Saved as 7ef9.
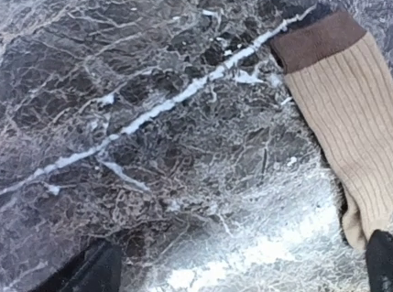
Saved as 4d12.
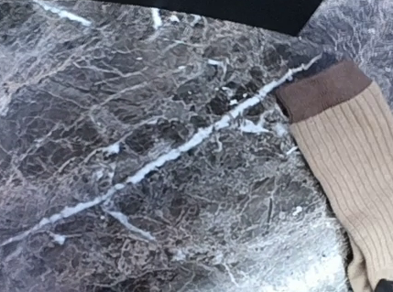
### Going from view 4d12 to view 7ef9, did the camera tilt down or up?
down

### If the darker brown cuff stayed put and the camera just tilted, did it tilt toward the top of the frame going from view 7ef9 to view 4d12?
yes

